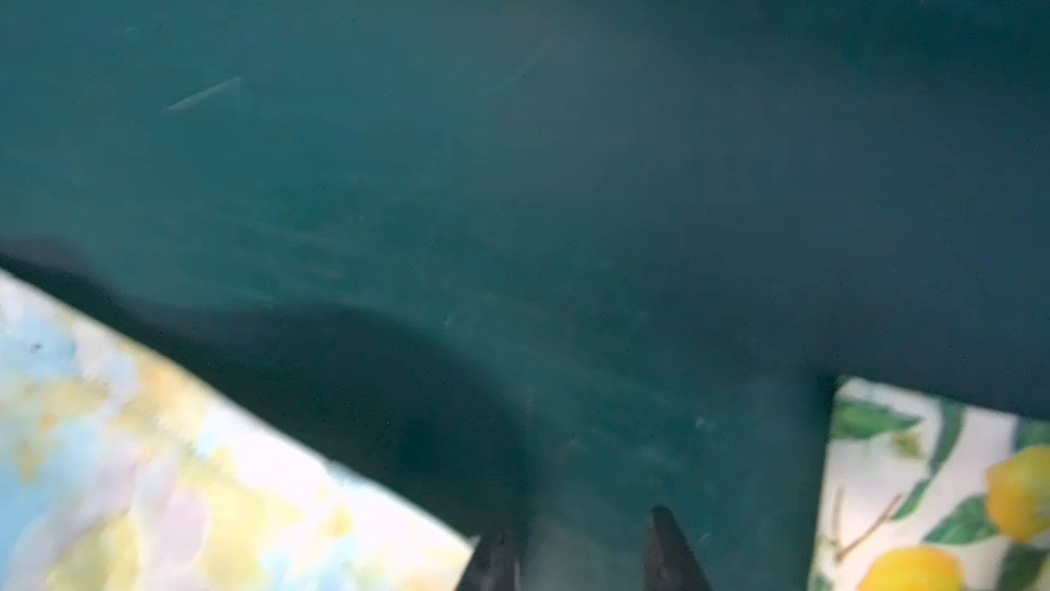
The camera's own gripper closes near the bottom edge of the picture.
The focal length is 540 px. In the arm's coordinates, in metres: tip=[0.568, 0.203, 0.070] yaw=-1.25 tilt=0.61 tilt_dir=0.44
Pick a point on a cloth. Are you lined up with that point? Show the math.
Cloth: at (81, 568)
Going straight down, the gripper lands at: (578, 467)
Error right in the image ≈ -0.126 m
Error up in the image ≈ -0.021 m
Image right, in the arm's axes = (cos(yaw), sin(yaw)) = (cos(-1.25), sin(-1.25)) = (0.315, -0.949)
Image up, in the arm's axes = (-sin(yaw), cos(yaw)) = (0.949, 0.315)
Move = error right · image right + error up · image up = -0.126 · (0.315, -0.949) + (-0.021) · (0.949, 0.315) = (-0.060, 0.113) m
Target = tip + move = (0.568, 0.203) + (-0.060, 0.113) = (0.508, 0.316) m
Length of the move = √((-0.060)² + 0.113²) = 0.128 m
Lined up (within 0.02 m)? 0.128 ≥ 0.02, so no
